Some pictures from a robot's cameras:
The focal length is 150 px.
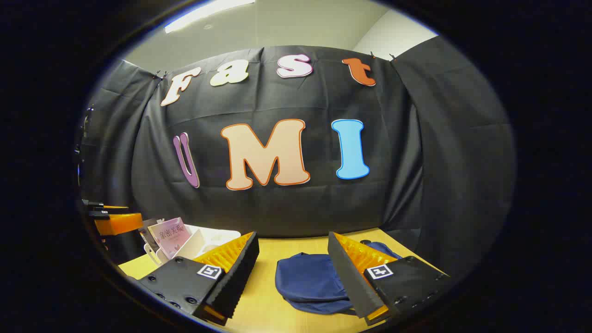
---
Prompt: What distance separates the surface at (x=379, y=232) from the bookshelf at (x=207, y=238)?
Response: 77.4cm

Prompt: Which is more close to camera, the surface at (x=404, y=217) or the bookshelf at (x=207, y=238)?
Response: The bookshelf at (x=207, y=238)

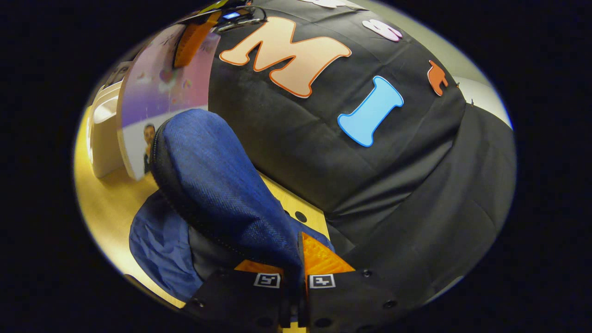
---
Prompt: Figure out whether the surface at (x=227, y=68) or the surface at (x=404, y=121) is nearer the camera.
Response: The surface at (x=227, y=68)

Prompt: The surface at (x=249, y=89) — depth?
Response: 41.1cm

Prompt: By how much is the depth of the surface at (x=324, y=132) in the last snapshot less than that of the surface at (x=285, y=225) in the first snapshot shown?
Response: 16.5cm

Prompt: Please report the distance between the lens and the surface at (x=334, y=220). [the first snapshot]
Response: 64.8cm

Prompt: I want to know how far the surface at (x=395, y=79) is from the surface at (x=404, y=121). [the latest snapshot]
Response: 20.0cm

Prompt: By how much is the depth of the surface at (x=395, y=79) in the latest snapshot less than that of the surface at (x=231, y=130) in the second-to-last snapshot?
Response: 21.7cm

